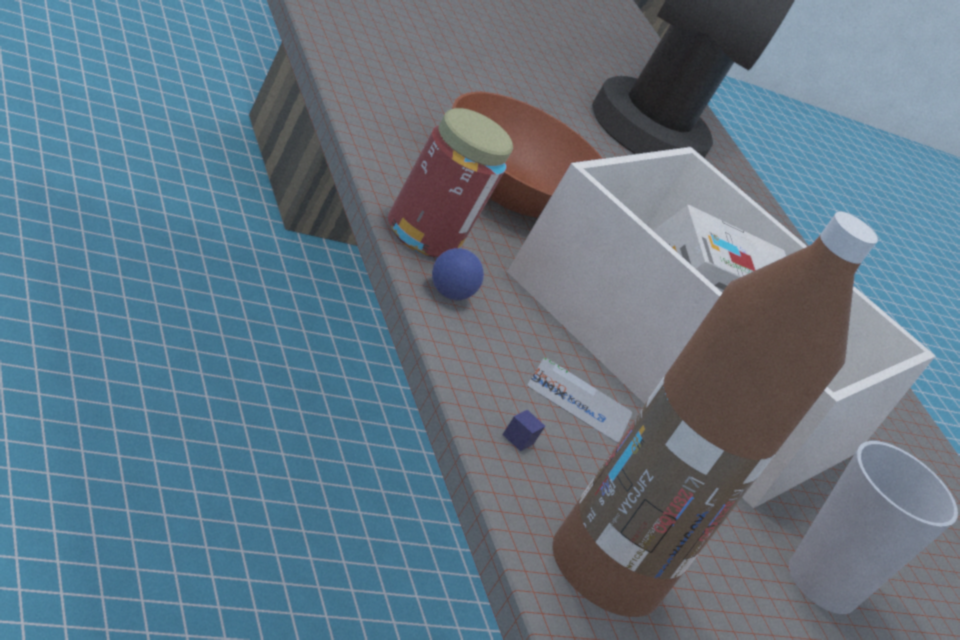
The cup at (870, 527) appears at a camera distance of 3.7 ft.
The vector from the cup at (870, 527) to the card at (580, 399) has a length of 0.8 ft.
The z-distance from the camera to the spot at pixel (676, 145) is 5.5 ft.
The block at (523, 430) is at a depth of 3.7 ft.
Measured from the camera, the card at (580, 399) is 4.1 ft away.
The spot at pixel (344, 390) is more remote from the camera than the spot at pixel (921, 366) by 3.2 ft.
Relative to the camera, the bottle at (713, 423) sits at a depth of 3.1 ft.
The spot at pixel (877, 393) sits 4.1 ft from the camera.
